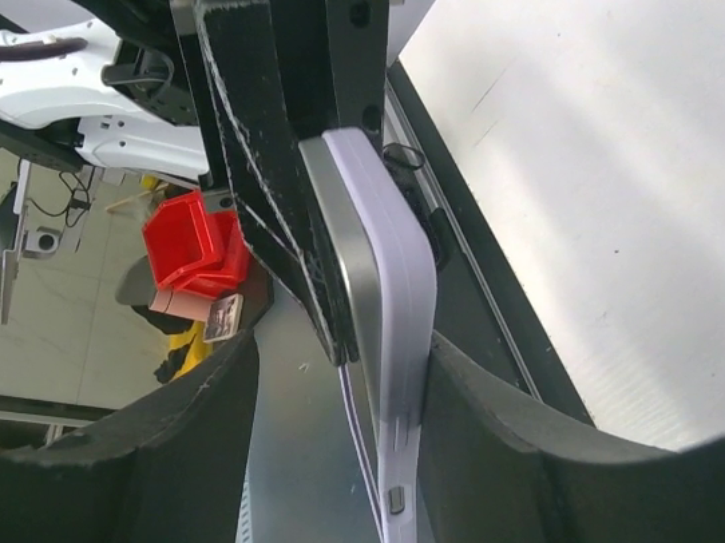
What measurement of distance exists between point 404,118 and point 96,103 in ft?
1.246

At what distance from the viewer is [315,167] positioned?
0.454 ft

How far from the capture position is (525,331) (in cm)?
40.2

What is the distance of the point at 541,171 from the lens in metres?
0.432

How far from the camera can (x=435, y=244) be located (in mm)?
509

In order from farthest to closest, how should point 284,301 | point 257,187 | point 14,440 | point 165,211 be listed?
point 14,440
point 165,211
point 284,301
point 257,187

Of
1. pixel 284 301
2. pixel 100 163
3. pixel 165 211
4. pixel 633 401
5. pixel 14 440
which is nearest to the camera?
pixel 633 401

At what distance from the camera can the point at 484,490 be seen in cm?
7.8

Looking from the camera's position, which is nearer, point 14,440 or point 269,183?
point 269,183

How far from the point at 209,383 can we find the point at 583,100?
40.6 cm

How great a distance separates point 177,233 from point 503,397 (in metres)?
0.879

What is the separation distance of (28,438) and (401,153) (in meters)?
2.463

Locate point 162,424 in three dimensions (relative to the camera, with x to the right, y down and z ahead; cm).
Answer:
(-3.1, 2.4, 7.9)

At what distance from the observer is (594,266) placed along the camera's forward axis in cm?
36.8

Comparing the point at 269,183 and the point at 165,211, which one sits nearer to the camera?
the point at 269,183

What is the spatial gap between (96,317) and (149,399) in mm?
2994

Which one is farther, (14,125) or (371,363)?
(14,125)

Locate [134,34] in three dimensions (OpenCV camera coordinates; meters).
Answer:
(-0.110, -0.114, 0.246)

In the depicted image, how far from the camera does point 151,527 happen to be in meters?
0.064

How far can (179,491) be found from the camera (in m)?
0.076

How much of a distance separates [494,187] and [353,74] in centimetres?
32.4

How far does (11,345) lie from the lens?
2414 mm

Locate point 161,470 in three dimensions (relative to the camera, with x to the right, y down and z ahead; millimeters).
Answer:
(-27, 27, 68)
